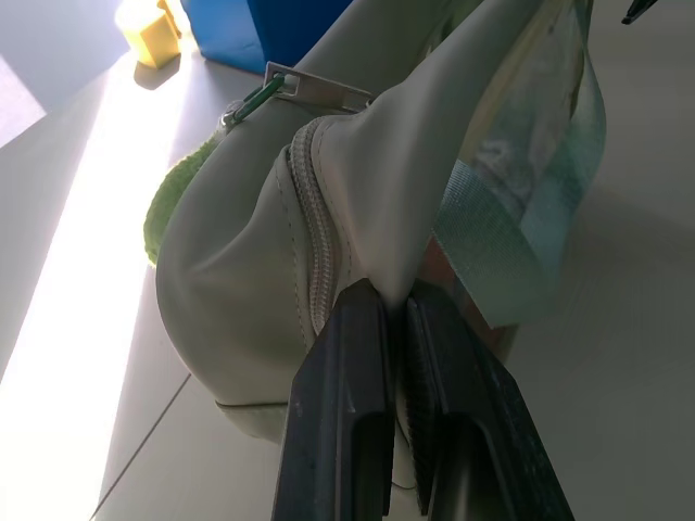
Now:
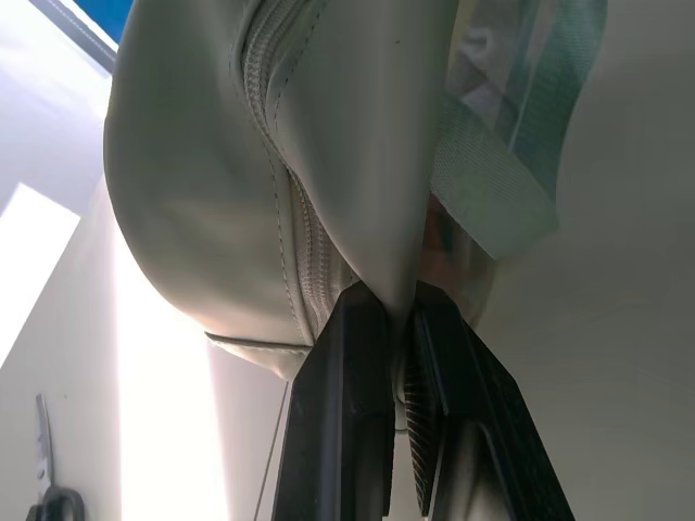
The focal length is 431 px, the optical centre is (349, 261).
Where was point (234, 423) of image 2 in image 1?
[144, 359]
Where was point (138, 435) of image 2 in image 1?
[34, 339]
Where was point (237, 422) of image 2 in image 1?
[148, 359]
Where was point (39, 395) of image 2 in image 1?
out of view
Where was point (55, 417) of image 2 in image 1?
out of view
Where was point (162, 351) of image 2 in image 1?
[94, 267]
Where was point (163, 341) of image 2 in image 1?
[99, 258]
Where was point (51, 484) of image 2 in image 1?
out of view
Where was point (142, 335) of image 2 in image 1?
[78, 245]
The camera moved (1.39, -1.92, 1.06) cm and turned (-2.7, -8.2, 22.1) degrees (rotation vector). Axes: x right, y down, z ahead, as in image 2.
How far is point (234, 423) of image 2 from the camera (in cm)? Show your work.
In image 1: (144, 359)
Lens distortion: small
With the camera's turn undone = (144, 359) rotated by (2.7, 8.2, -22.1) degrees = (260, 388)
Disparity in y = 388 - 423 = -35 px
Pixels from centre = 388 - 261 = 127 px
Depth = (focal length · move down - pixels from centre · move ahead) / disparity = (431 · (-1.92) - 127 · 1.06) / (-35) = (-827.52 - 134.62) / (-35) = -962.14 / (-35) = 27.5 cm
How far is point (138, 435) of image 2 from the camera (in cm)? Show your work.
In image 1: (34, 339)
Lens distortion: small
With the camera's turn undone = (34, 339) rotated by (2.7, 8.2, -22.1) degrees = (164, 404)
Disparity in y = 404 - 435 = -31 px
Pixels from centre = 404 - 261 = 143 px
Depth = (focal length · move down - pixels from centre · move ahead) / disparity = (431 · (-1.92) - 143 · 1.06) / (-31) = (-827.52 - 151.58) / (-31) = -979.1 / (-31) = 31.6 cm
